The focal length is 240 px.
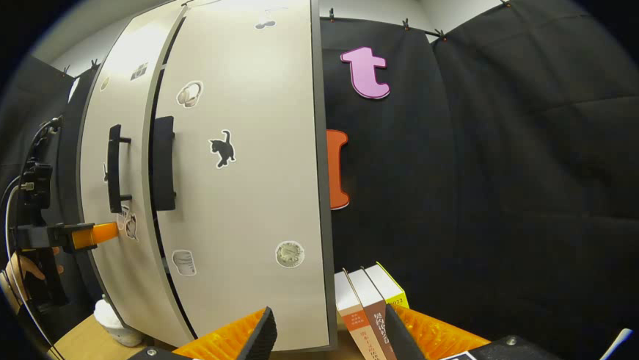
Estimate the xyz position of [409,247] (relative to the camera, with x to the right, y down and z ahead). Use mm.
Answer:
(370, 307, 870)

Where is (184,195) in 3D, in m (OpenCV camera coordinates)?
(-0.225, 0.025, 0.343)

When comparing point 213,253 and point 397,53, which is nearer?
point 213,253

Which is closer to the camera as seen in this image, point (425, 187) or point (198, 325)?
point (198, 325)

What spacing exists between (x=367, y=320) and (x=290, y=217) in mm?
262

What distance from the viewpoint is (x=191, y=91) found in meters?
0.34

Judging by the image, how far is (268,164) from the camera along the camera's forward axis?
0.36m

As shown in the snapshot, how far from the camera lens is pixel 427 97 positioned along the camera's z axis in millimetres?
896

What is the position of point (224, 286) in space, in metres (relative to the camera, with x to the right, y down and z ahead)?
(-0.172, 0.211, 0.350)

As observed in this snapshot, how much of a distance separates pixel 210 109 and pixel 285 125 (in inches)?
5.31

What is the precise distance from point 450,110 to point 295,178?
890mm

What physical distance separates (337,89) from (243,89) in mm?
635

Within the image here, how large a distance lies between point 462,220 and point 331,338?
0.75m

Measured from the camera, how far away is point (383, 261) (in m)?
0.88

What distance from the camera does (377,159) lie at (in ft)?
2.95

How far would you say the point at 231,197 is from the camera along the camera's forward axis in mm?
355

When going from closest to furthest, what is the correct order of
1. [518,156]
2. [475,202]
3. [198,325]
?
[198,325], [518,156], [475,202]

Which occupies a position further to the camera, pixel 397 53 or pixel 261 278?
pixel 397 53

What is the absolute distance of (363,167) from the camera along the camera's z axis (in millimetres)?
897

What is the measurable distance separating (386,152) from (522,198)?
56.8 cm

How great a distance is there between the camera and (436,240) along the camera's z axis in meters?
0.86

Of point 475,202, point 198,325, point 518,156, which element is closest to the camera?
point 198,325

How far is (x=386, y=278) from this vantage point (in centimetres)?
44.1
